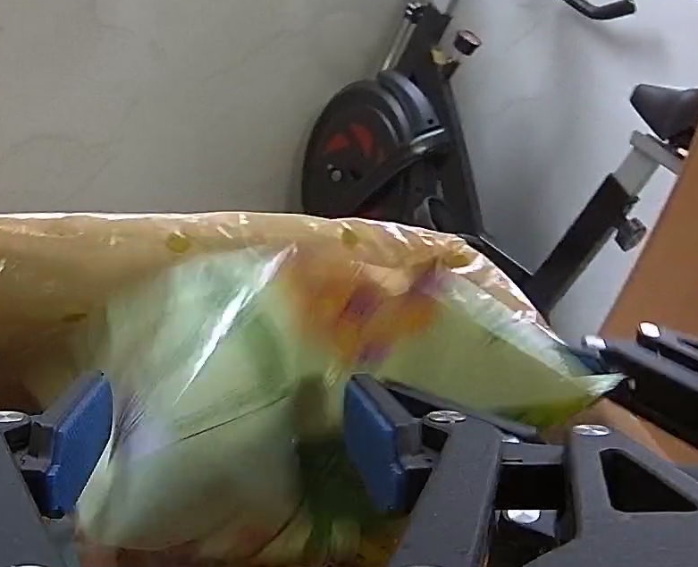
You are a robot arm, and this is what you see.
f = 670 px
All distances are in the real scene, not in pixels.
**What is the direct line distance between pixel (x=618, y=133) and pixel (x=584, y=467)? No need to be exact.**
About 1.2 m.

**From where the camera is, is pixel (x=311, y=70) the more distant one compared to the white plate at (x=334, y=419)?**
Not in view.

